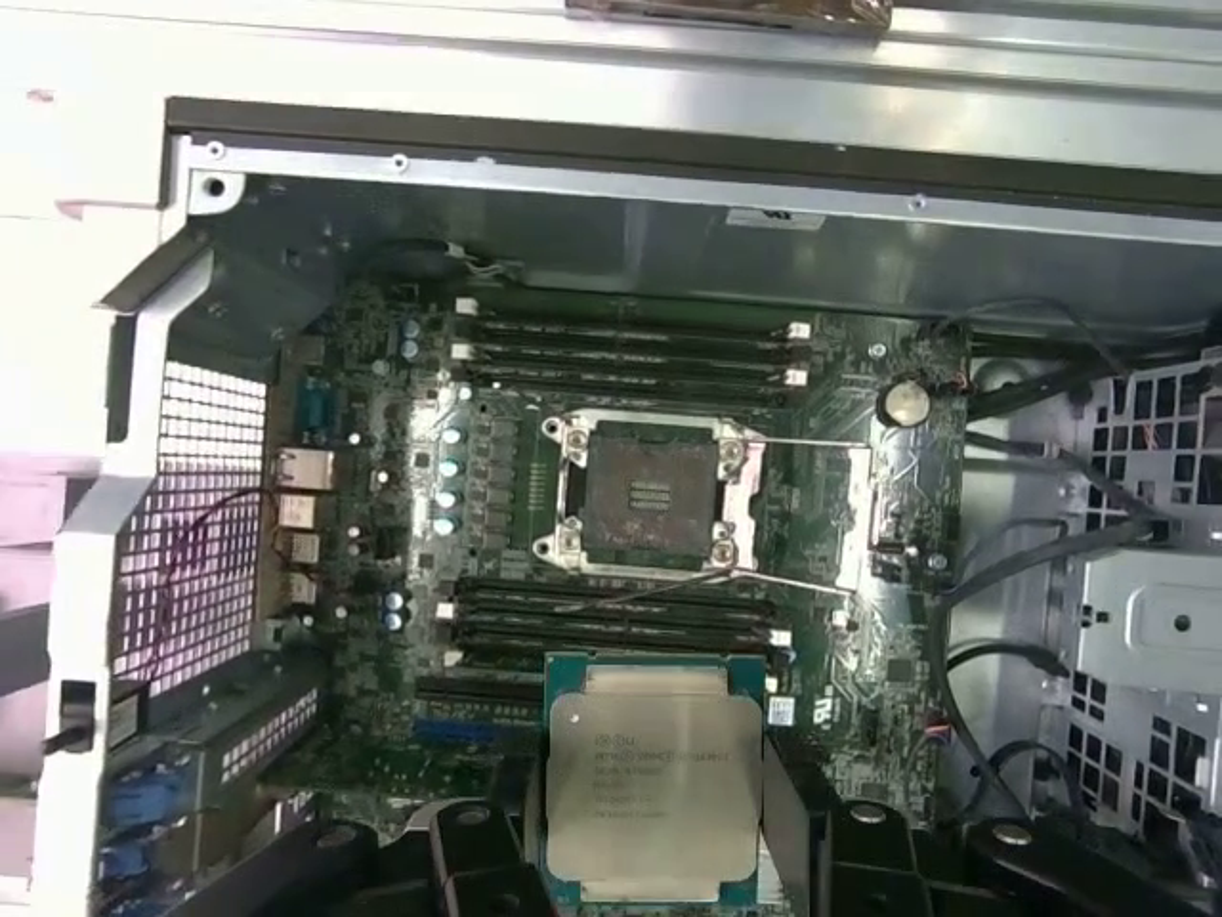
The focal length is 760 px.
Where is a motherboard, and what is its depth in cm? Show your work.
Pixel: (527, 476)
Opposite edges: (278, 553), (950, 574)
Apparent span = √((950 - 278)² + (574 - 553)²) = 672 px
Real span ≈ 30.9 cm
Depth = focal length · real span / apparent span = 760 · 30.9 / 672 = 34.9 cm
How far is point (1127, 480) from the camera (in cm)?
33.1
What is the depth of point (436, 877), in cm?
9.5
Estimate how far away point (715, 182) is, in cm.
20.2
